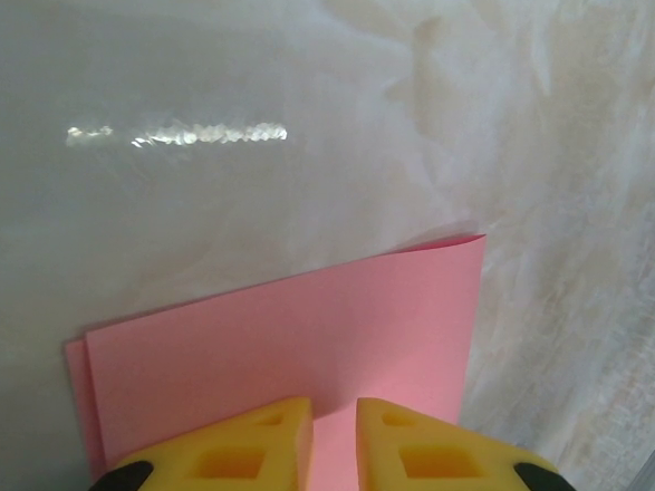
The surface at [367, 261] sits 3.6 inches from the camera.
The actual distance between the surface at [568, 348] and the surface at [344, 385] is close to 5.5 inches.
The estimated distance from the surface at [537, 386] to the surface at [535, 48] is 5.2 inches.
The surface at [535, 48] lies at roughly 4.3 inches from the camera.
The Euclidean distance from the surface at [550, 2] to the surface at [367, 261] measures 3.2 inches.
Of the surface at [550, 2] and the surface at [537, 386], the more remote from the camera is the surface at [537, 386].
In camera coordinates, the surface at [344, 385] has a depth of 3.7 inches.
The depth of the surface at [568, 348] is 7.4 inches.
